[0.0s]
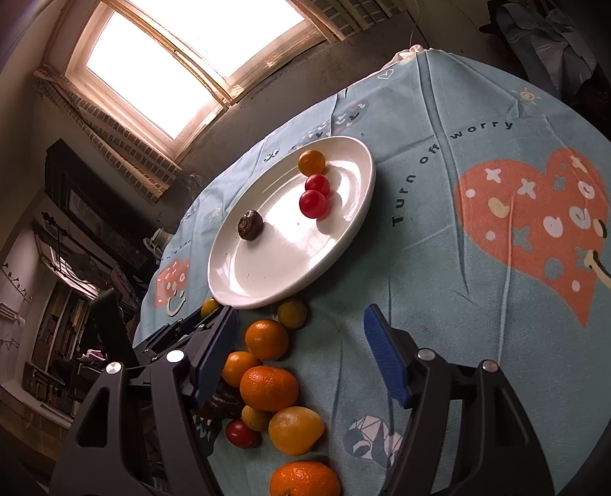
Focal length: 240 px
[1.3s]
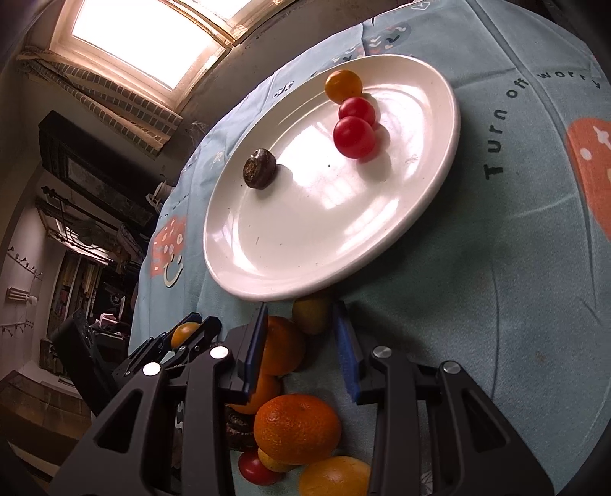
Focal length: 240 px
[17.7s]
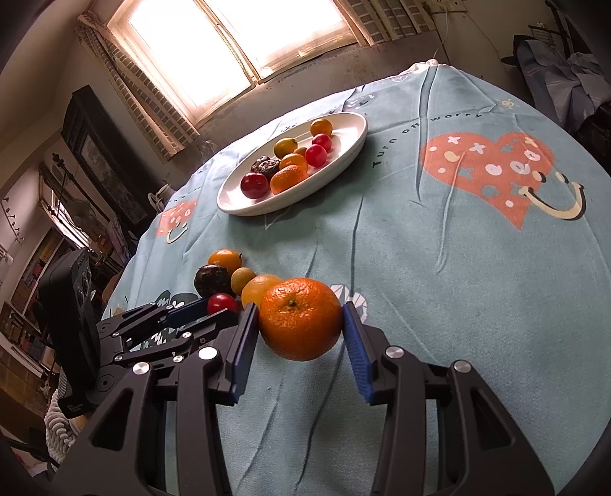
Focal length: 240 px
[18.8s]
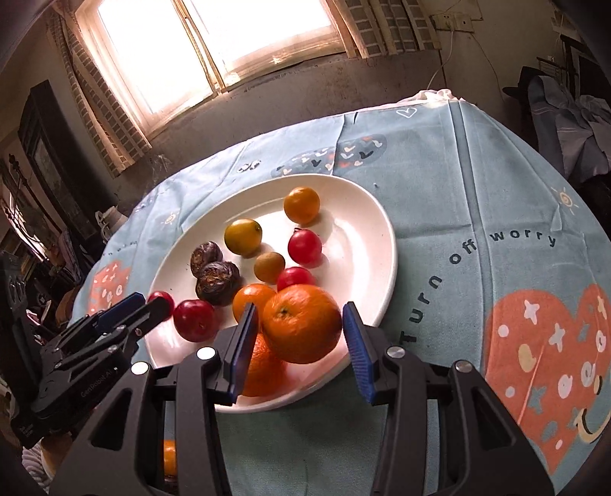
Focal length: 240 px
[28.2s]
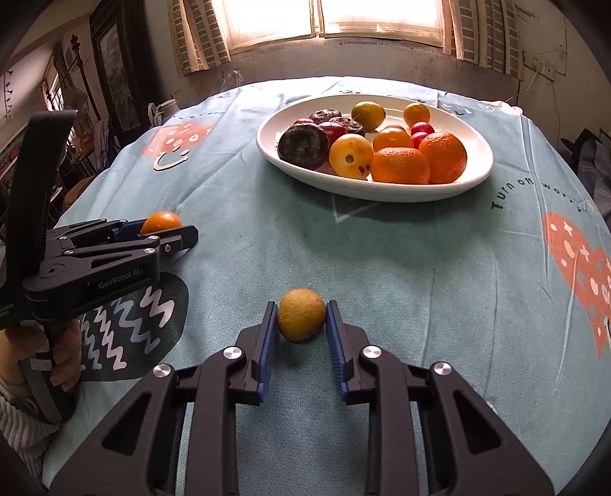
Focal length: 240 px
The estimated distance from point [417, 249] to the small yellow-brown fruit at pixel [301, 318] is 9.1 cm.
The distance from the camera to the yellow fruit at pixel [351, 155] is 16.8 cm.
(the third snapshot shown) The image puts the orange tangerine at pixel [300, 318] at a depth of 10.5 cm.
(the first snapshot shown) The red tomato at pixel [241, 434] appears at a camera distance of 14.5 cm.
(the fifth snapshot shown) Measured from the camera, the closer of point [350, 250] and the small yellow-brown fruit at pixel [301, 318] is the small yellow-brown fruit at pixel [301, 318].
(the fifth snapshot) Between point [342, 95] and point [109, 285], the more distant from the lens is point [342, 95].
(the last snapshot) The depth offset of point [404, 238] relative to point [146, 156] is -14.1 cm.
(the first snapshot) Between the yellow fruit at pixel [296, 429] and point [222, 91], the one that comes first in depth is the yellow fruit at pixel [296, 429].
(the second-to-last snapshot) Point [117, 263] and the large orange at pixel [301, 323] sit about 45.2 cm from each other.
